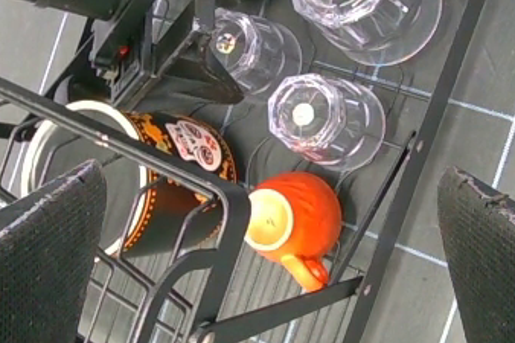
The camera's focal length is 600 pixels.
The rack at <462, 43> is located 266 mm from the end effector's fingertips.
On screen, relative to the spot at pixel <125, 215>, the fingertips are higher.
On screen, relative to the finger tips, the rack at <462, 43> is higher.
